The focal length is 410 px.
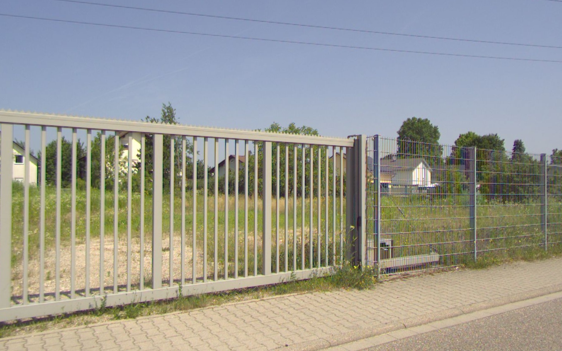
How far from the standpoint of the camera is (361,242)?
6227 mm

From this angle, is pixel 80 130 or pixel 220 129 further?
pixel 220 129

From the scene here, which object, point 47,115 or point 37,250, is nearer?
point 47,115

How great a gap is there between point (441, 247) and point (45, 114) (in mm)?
6637

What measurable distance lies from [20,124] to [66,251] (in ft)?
18.1

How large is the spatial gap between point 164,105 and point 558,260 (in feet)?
148

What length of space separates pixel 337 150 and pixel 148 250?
4.80m

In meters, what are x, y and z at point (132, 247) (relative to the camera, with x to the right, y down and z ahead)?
(-3.26, 1.52, 8.75)

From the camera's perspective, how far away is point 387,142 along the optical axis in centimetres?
634

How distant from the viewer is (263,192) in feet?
17.9

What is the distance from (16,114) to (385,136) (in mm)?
4814

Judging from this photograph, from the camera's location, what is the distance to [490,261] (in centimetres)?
749

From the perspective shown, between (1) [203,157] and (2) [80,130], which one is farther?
(1) [203,157]

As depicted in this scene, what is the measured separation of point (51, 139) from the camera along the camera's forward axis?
4077 millimetres

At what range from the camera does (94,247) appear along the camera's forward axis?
9074mm

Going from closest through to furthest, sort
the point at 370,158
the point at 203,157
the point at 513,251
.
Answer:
the point at 203,157 < the point at 370,158 < the point at 513,251

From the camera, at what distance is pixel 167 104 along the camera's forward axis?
4711 centimetres

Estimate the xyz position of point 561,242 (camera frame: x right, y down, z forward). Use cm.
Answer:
(614, 142, 925)

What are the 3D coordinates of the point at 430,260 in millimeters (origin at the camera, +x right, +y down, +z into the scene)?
(2576, 1426, 7193)

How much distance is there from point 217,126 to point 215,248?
3.73m

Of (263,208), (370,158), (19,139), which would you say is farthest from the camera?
(370,158)

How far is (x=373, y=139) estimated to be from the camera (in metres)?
6.22

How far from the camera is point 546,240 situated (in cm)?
831
